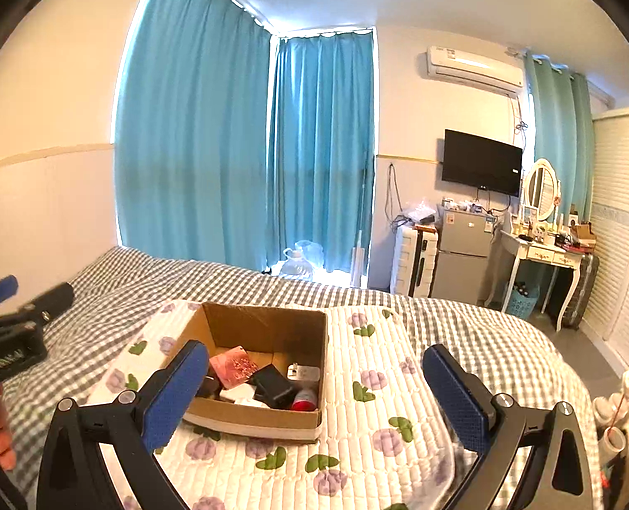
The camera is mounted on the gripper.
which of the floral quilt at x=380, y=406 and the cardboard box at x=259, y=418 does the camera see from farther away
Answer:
floral quilt
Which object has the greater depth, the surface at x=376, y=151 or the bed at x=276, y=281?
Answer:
surface at x=376, y=151
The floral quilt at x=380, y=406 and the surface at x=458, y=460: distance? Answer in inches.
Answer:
6.0
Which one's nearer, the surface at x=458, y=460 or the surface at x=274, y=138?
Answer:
surface at x=458, y=460
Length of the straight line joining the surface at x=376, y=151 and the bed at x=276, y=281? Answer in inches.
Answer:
66.7
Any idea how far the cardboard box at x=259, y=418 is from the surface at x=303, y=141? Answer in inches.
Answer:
87.7
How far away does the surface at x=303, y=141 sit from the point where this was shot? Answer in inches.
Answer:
83.7
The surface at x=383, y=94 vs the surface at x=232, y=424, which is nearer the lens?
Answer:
surface at x=232, y=424
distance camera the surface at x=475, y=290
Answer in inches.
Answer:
63.7
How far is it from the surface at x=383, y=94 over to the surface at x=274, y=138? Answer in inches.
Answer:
40.4
